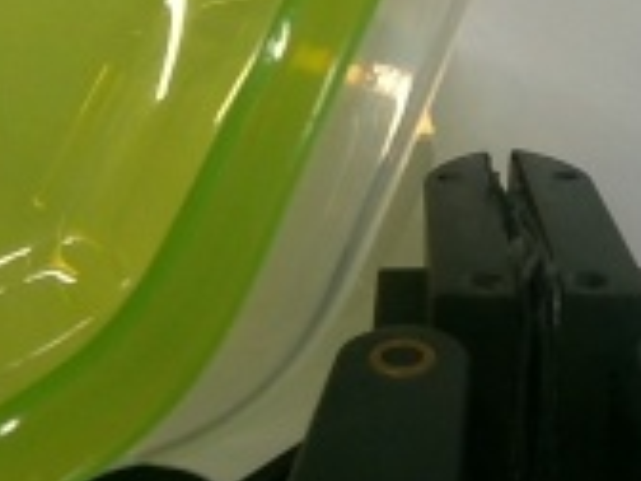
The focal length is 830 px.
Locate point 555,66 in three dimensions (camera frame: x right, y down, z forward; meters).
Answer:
(0.037, -0.027, 0.124)

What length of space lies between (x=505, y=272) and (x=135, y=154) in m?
0.086

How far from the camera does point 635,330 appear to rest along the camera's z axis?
0.236ft

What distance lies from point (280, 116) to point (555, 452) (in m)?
0.072

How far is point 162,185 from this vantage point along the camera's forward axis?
143 mm

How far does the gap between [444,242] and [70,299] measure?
0.078 metres

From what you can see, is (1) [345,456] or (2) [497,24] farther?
(2) [497,24]

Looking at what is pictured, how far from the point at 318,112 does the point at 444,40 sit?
2.6cm

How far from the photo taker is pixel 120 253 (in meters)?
0.141

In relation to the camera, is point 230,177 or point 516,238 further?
point 230,177

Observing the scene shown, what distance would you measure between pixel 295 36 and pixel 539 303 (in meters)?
0.073

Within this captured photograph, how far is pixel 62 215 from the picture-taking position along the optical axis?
15.0 cm

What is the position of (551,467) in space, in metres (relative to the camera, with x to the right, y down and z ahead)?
(0.021, 0.021, 0.076)

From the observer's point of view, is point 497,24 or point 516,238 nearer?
point 516,238

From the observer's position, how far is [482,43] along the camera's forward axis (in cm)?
13.0

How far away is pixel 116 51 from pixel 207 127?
29 mm

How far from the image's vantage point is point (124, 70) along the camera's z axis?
15.6 cm

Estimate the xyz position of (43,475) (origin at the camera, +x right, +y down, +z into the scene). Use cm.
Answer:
(-3.7, 3.2, 12.1)

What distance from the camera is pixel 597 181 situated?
11.8cm

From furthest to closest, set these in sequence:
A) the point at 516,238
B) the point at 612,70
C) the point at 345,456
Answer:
1. the point at 612,70
2. the point at 516,238
3. the point at 345,456

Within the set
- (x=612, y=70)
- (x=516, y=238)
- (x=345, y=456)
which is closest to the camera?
(x=345, y=456)

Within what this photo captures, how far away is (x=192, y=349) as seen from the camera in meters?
0.125

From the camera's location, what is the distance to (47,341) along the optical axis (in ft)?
0.458
